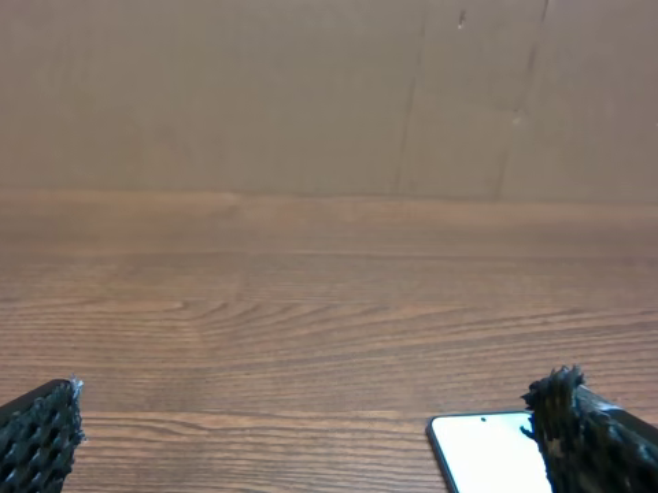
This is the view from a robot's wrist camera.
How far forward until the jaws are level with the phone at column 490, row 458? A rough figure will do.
approximately 0.12 m
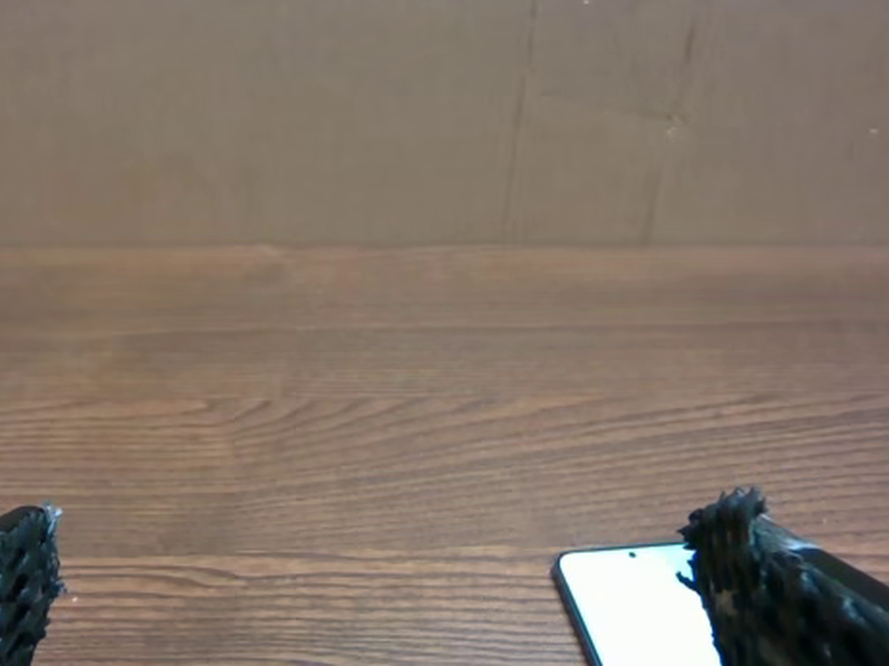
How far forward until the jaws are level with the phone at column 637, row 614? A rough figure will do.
approximately 0.11 m
